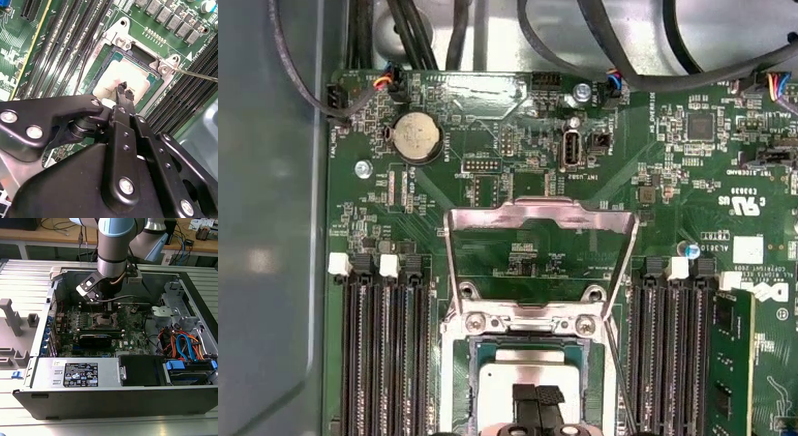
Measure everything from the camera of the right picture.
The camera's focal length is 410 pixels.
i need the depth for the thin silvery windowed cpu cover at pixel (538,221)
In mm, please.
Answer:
178mm
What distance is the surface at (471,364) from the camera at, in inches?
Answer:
6.8in
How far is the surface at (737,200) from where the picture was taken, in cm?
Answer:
17.7cm
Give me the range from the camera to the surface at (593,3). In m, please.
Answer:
0.123m
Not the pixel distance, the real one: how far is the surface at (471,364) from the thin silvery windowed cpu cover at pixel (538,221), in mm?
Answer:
68mm
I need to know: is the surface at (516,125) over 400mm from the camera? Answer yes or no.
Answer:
no
